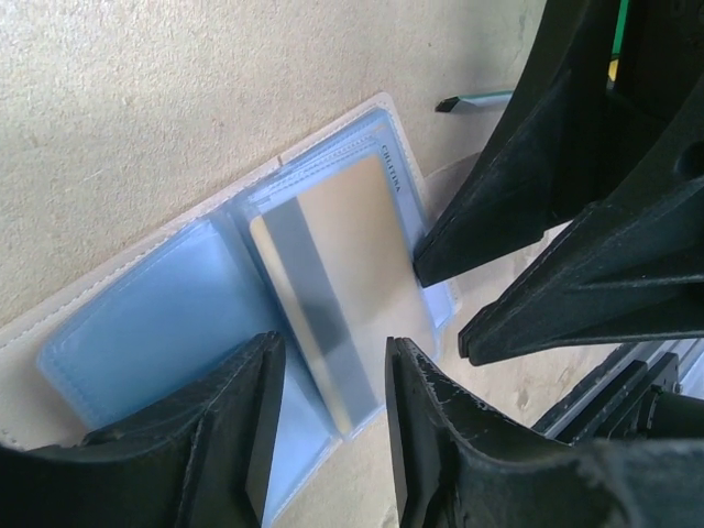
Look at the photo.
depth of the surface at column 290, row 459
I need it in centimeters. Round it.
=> around 16 cm
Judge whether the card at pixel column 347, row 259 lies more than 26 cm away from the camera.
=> no
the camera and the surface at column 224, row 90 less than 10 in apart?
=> yes
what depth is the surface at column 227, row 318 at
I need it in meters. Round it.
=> around 0.14 m
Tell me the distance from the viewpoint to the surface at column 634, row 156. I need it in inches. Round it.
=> around 6 in
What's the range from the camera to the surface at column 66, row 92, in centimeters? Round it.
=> around 11 cm
